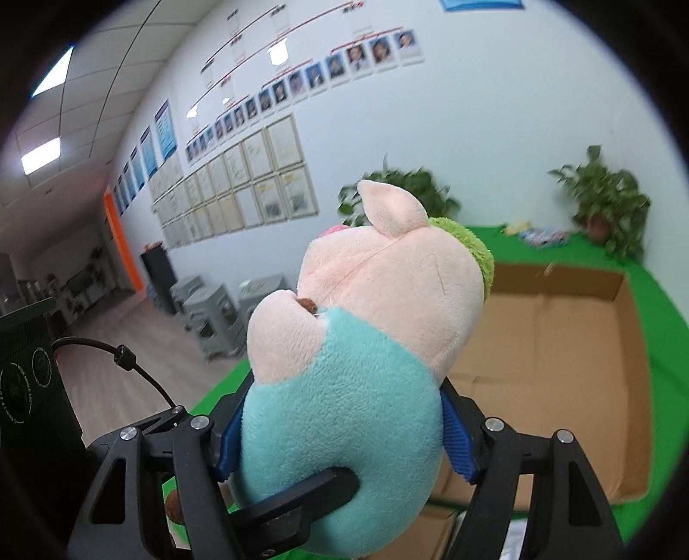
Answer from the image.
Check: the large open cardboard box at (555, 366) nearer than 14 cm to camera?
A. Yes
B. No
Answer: B
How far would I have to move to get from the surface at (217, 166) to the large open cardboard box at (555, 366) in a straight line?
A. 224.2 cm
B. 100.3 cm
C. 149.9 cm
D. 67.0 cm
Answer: A
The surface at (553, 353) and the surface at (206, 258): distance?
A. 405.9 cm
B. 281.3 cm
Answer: B
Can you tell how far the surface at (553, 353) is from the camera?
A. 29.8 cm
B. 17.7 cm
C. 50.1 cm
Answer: A
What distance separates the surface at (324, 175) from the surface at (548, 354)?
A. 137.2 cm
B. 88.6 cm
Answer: A
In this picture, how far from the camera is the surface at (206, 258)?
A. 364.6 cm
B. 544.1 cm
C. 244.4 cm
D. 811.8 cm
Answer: C
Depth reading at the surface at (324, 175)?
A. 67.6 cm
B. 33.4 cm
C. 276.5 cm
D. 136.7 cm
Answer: D
